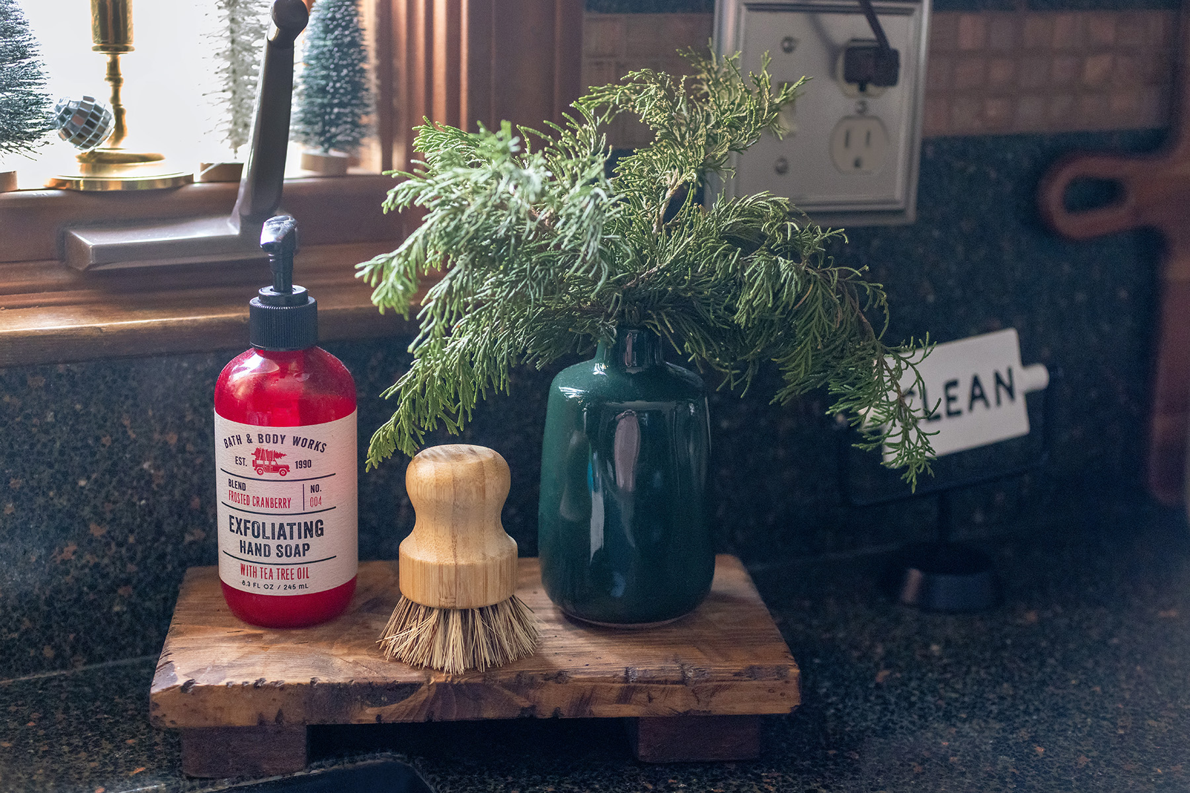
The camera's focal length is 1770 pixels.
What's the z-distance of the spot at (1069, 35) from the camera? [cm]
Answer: 101.3 cm
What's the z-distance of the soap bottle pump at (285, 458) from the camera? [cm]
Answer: 76.3 cm
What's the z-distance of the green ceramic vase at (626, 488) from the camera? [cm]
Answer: 77.3 cm
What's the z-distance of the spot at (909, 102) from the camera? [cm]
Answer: 97.1 cm
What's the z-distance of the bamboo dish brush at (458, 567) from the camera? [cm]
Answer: 74.6 cm
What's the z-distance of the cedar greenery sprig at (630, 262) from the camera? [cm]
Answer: 74.8 cm
